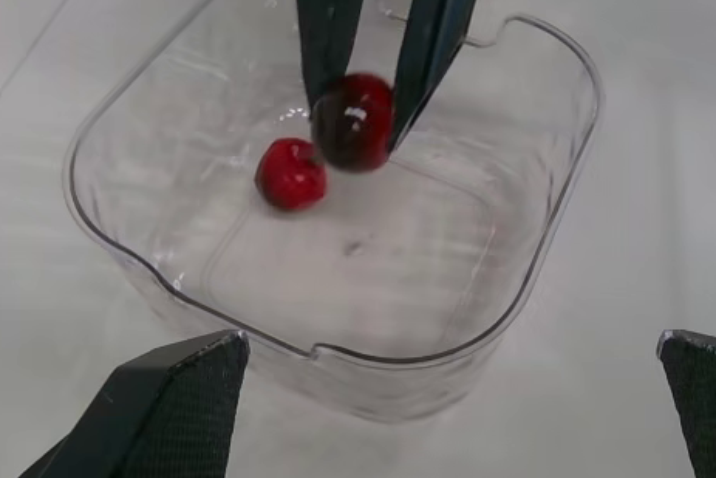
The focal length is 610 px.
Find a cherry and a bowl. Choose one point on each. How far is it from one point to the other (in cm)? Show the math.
Cherry: at (354, 112), depth: about 17.6 cm
Bowl: at (375, 297), depth: about 24.5 cm
Gap across the image: about 5.3 cm
Depth gap = 24.5 - 17.6 = 6.9 cm
Straight-line distance = sqrt(gap across the image^2 + depth gap^2) = sqrt(5.3^2 + 6.9^2) = 8.7 cm
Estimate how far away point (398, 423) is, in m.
0.221
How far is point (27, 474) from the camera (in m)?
0.062
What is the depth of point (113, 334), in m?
0.230
